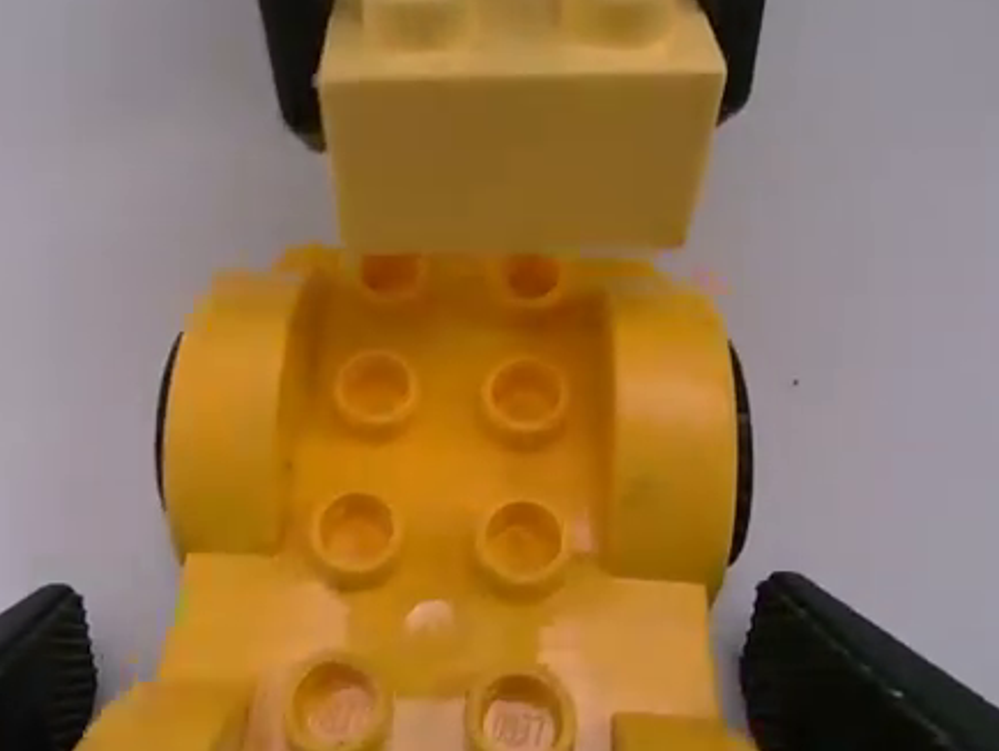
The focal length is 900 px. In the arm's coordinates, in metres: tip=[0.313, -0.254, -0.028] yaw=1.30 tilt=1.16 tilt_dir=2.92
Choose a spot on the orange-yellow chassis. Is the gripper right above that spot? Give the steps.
Orange-yellow chassis: pixel (431, 595)
Where the gripper would land: (420, 629)
Offset right in the image ≈ 0.002 m
Offset up in the image ≈ 0.000 m
Image right, in the arm's axes = (cos(yaw), sin(yaw)) = (cos(1.30), sin(1.30)) = (0.267, 0.964)
Image up, in the arm's axes = (-sin(yaw), cos(yaw)) = (-0.964, 0.267)
Move = offset right * image right + offset up * image up = 0.002 * (0.267, 0.964) + 0.000 * (-0.964, 0.267) = (0.001, 0.002) m
Goal = tip + move = (0.313, -0.254) + (0.001, 0.002) = (0.314, -0.252) m
Distance to move = sqrt(0.001^2 + 0.002^2) = 0.002 m
Lined up (within 0.02 m)? 0.002 < 0.02, so yes
